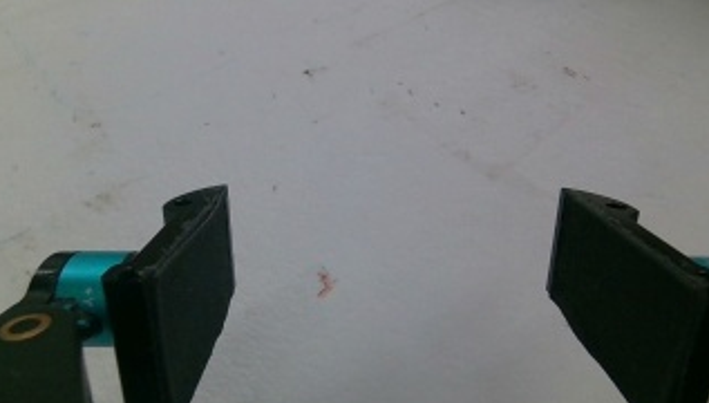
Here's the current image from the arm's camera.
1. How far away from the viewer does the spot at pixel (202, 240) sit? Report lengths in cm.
8.7 cm
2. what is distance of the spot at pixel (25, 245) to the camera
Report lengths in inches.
7.6 in
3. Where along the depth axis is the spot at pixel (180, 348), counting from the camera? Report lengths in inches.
3.0 in
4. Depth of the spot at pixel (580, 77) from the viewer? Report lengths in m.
0.271 m
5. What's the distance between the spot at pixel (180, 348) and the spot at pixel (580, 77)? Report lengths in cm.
26.5 cm
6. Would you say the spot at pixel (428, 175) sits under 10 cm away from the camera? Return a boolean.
false
